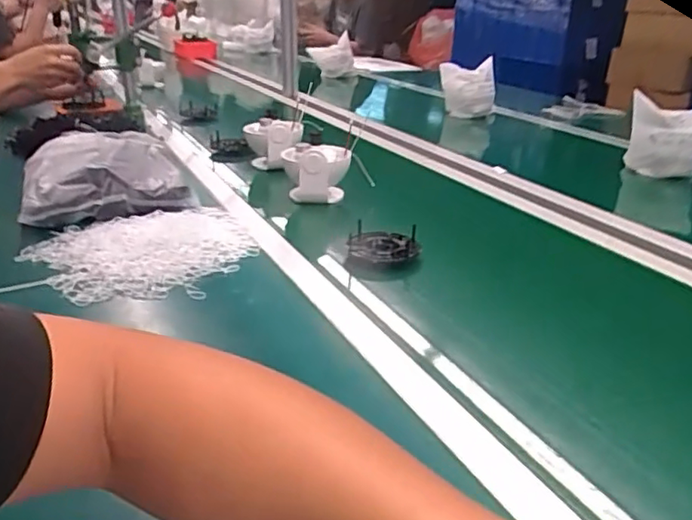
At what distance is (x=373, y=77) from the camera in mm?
2447

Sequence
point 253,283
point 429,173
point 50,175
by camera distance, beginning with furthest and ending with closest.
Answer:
point 429,173 → point 50,175 → point 253,283

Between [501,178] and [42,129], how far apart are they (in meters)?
0.981

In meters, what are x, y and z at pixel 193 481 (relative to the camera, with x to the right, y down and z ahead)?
(-0.070, 0.101, 0.274)

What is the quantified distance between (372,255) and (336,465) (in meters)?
0.556

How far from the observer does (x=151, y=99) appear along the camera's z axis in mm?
2062

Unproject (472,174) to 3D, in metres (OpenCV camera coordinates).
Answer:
(0.254, -0.173, 1.217)

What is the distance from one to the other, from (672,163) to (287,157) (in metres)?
0.737

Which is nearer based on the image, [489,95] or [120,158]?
[120,158]

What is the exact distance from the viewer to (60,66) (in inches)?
44.83

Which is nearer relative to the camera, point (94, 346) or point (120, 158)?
point (94, 346)

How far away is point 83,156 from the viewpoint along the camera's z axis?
934 mm

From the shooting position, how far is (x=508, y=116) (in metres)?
1.668

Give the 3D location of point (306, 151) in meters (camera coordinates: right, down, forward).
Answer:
(-0.065, -0.174, 0.963)

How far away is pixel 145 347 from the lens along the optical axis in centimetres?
30.0

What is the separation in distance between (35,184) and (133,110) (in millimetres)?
735

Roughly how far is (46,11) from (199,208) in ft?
6.872

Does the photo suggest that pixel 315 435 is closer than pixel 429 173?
Yes

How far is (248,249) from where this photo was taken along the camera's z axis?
826 millimetres

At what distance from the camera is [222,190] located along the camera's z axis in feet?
3.655

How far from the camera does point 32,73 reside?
3.717ft

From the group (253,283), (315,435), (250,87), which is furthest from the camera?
(250,87)

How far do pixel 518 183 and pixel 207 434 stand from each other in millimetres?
980
